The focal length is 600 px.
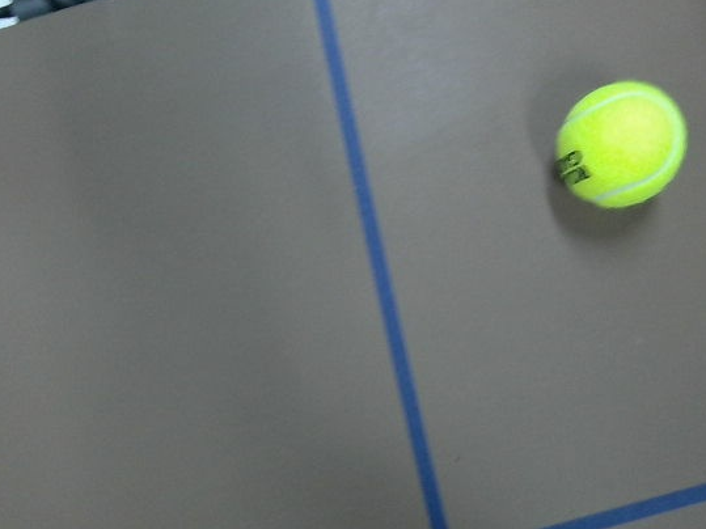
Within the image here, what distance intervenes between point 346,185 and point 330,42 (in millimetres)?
91

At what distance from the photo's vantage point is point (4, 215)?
0.367 metres

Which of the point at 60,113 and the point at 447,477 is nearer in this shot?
the point at 447,477

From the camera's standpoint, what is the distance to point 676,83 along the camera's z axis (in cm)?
36.7

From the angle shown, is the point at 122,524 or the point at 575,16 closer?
the point at 122,524

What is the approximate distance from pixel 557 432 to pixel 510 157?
16.4 centimetres

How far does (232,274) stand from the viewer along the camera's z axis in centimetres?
36.0

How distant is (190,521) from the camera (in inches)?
13.51

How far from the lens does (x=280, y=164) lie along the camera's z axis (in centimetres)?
36.7

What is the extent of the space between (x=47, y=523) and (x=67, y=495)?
19 millimetres

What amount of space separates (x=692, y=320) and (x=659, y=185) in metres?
0.083

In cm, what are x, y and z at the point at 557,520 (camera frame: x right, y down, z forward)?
(11.6, 14.6, 33.9)

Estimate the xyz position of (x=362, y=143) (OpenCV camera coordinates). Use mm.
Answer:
(6, -73, 367)

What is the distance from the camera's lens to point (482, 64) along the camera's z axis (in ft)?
1.217

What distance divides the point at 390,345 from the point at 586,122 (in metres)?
0.168

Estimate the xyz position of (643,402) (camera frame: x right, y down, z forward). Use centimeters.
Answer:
(16.9, 8.0, 34.5)

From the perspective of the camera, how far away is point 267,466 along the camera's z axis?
1.135 feet

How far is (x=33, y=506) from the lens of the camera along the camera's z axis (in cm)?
34.7

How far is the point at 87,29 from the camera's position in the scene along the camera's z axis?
382 mm

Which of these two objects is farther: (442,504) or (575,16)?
(575,16)

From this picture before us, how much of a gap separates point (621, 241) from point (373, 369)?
6.51 inches
